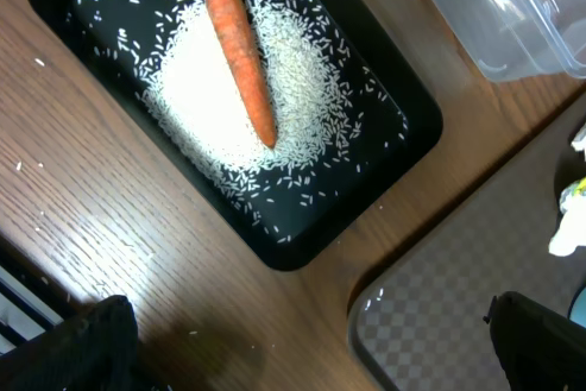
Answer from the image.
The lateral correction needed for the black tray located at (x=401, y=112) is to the right.
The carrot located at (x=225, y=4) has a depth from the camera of eleven inches.
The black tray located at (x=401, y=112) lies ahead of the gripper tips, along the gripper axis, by ten inches.
